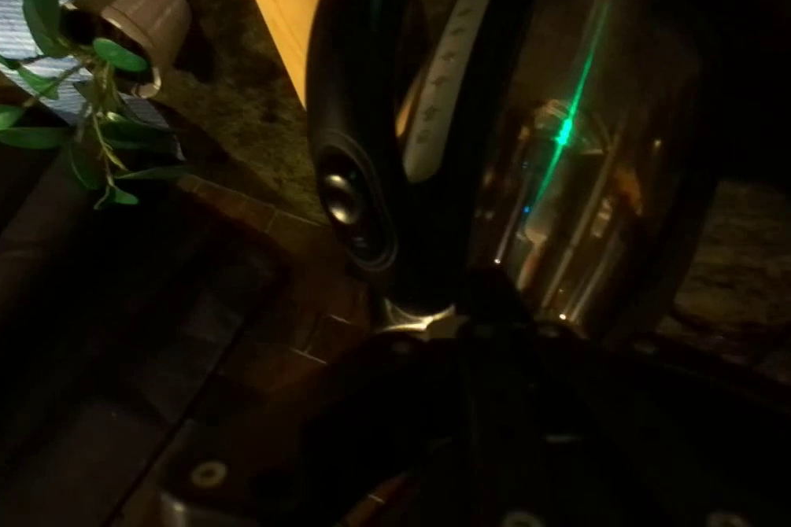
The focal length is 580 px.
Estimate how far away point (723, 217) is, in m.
0.41
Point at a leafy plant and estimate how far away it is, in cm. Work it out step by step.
Pixel: (109, 132)
Edge pixels: (26, 147), (126, 49)
Size in pixels = sqrt((126 - 26)**2 + (147 - 49)**2) = 140 px
Physical size ~ 10.0 cm
Depth = focal length * physical size / size in pixels = 580 * 10.0 / 140 = 41.4 cm
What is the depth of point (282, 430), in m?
0.09
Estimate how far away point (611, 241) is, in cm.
23.0
